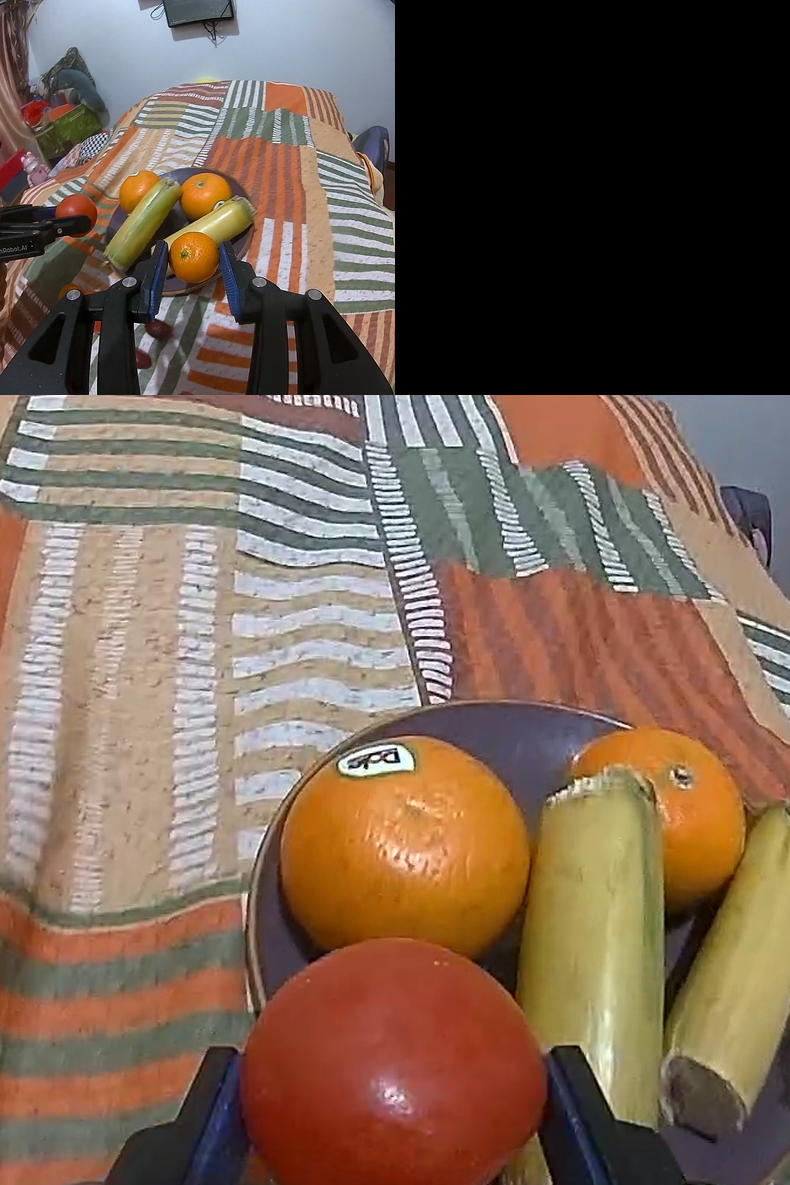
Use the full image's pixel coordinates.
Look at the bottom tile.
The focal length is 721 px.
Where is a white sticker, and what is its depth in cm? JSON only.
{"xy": [376, 760], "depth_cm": 18.3}
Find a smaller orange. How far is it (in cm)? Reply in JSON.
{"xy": [683, 812], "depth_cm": 20.7}
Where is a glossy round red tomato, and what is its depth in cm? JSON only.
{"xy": [390, 1087], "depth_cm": 9.6}
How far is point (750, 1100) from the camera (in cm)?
17.1
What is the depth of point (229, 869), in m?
0.216
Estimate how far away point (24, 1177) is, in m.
0.157
